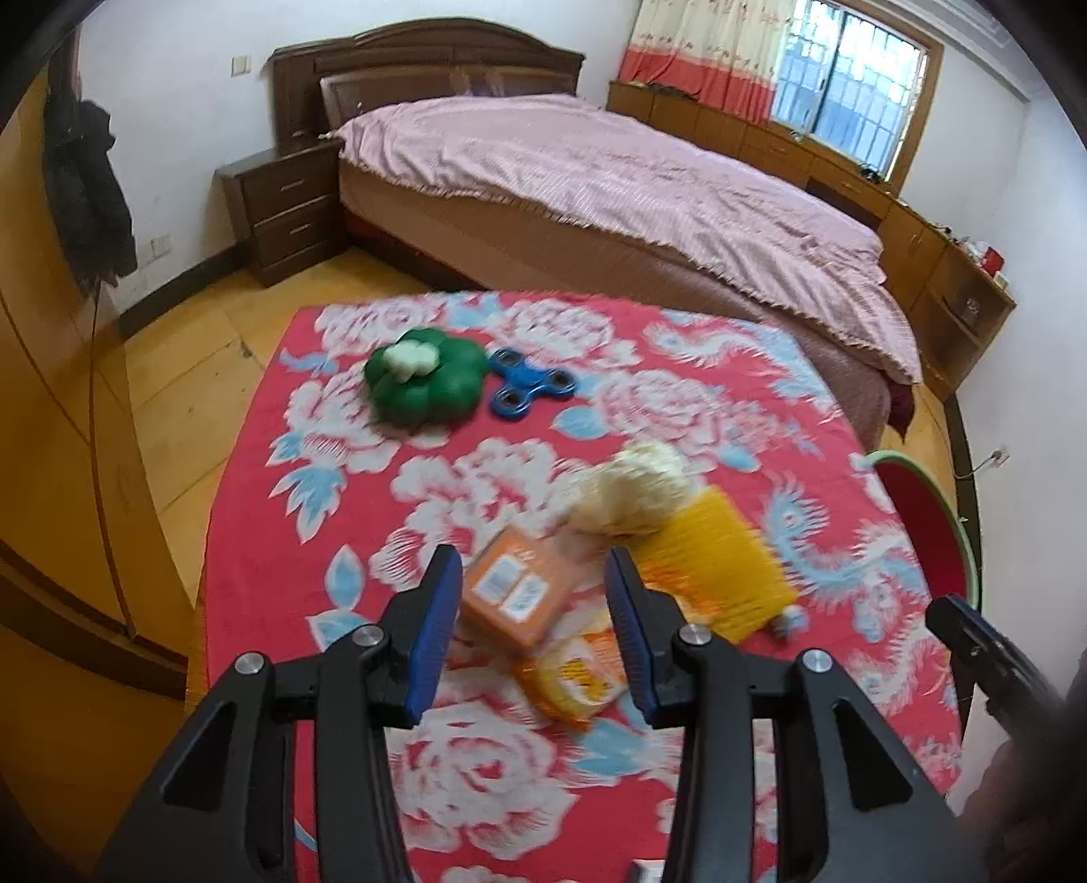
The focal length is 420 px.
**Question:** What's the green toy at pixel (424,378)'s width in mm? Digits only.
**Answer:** 90

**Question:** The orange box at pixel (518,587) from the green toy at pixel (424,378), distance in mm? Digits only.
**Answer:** 166

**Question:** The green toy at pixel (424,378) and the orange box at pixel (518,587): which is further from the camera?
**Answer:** green toy

